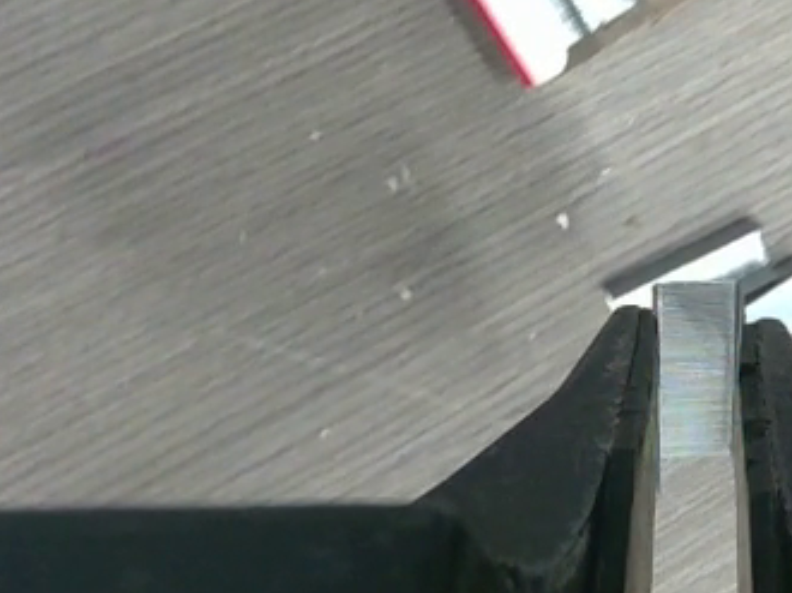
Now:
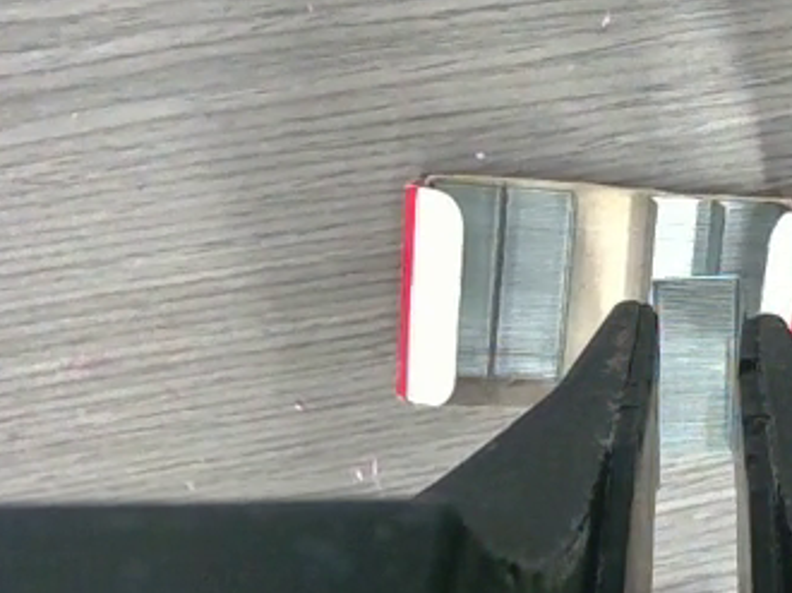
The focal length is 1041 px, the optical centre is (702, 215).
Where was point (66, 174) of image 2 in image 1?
out of view
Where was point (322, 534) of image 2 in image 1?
on the gripper
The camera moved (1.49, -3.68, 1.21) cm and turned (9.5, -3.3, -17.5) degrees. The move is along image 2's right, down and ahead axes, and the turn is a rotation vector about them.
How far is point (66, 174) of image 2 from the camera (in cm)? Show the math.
Match in image 1: out of view, so can't triangulate
Depth by eye ≈ 17.2 cm
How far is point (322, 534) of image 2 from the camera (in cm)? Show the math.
Match in image 1: it moves with the camera, so can't triangulate
Depth by eye ≈ 3.3 cm
